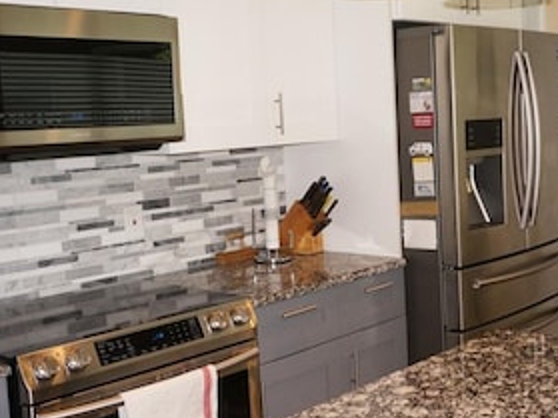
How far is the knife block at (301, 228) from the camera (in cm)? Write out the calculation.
Edges: (297, 200), (297, 255)
Actual size ~ 22.2 cm
Size in the image = 255 - 200 = 55 px
Focal length ~ 850 px
Distance from the camera = focal length * actual size / size in the image = 850 * 22.2 / 55 = 343.1 cm
